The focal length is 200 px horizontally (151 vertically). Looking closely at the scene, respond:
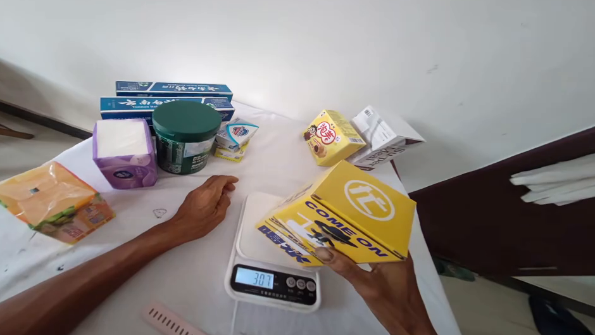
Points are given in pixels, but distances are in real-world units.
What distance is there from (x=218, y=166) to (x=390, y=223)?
0.302 m

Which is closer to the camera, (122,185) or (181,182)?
(122,185)

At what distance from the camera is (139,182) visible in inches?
11.30

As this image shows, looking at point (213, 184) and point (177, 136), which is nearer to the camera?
point (177, 136)

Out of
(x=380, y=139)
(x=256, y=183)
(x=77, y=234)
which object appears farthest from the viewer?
(x=380, y=139)

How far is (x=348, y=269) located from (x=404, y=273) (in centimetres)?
6.1

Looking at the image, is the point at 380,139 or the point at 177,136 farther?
the point at 380,139

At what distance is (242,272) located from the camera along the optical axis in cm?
29.5

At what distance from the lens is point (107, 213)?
23.1cm

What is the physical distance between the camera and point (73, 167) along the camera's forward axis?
0.811 ft

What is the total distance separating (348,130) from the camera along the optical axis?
1.642 ft

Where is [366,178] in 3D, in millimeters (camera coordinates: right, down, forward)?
(74, 15, 273)

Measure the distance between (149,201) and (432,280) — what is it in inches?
20.52

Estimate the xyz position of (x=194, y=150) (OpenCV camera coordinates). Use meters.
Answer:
(-0.160, -0.033, 0.290)

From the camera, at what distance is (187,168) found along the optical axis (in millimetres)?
335

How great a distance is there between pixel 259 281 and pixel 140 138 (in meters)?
0.308

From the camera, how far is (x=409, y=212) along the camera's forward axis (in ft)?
0.877

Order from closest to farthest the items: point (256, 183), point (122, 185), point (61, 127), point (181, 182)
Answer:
point (122, 185), point (181, 182), point (256, 183), point (61, 127)

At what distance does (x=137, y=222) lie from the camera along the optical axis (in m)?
0.269

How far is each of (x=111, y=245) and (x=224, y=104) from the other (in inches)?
13.76

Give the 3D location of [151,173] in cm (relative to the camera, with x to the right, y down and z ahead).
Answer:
(-22.6, 1.6, 27.6)

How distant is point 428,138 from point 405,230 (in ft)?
2.463

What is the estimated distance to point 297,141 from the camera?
1.858 feet
